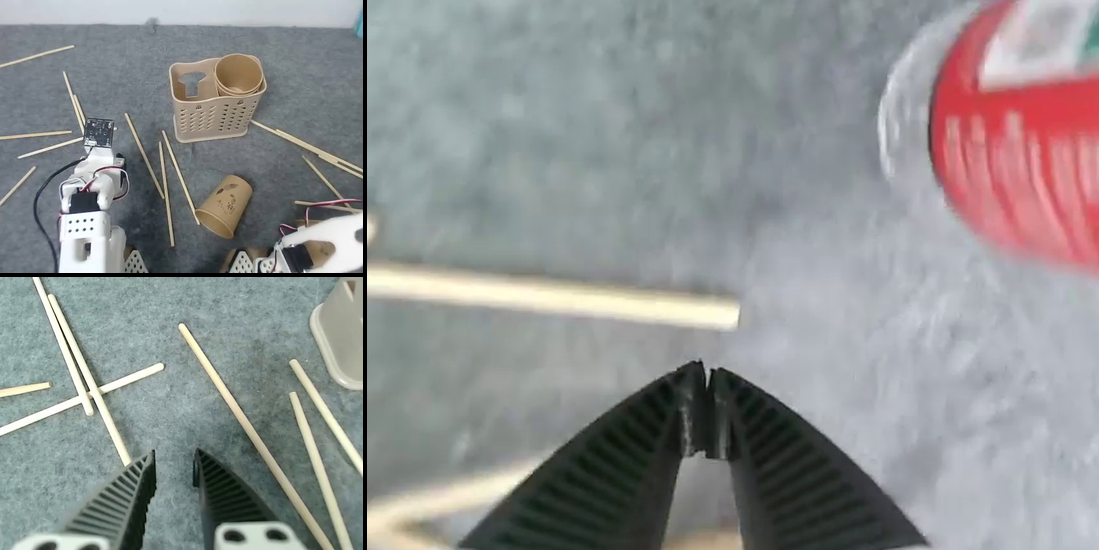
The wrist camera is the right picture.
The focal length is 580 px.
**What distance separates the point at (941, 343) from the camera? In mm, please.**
Approximately 183 mm

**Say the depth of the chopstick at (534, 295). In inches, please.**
Approximately 6.1 in

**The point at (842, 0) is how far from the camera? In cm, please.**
Approximately 15.4 cm

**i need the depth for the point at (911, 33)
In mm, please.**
Approximately 159 mm

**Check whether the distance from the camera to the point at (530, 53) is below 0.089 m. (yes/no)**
No

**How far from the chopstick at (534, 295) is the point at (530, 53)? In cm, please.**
Approximately 6.0 cm

